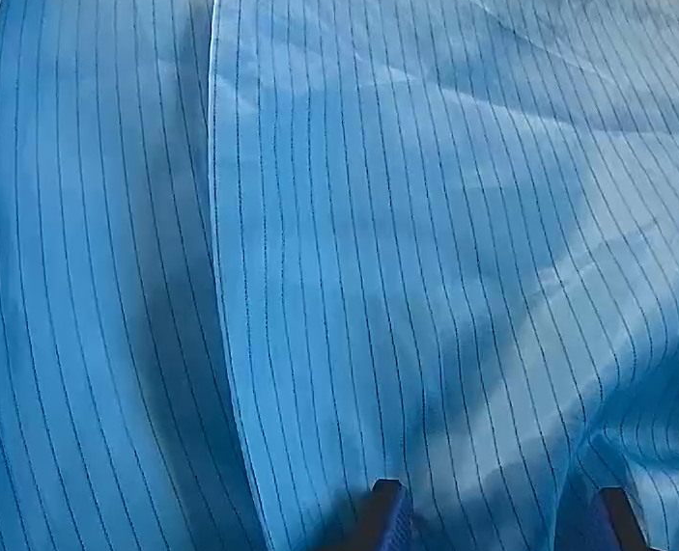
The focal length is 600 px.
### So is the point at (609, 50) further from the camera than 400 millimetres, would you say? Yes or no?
No.

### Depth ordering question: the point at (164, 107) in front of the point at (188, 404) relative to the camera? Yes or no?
No.

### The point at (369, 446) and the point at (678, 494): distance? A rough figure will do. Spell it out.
Eighty-five millimetres.

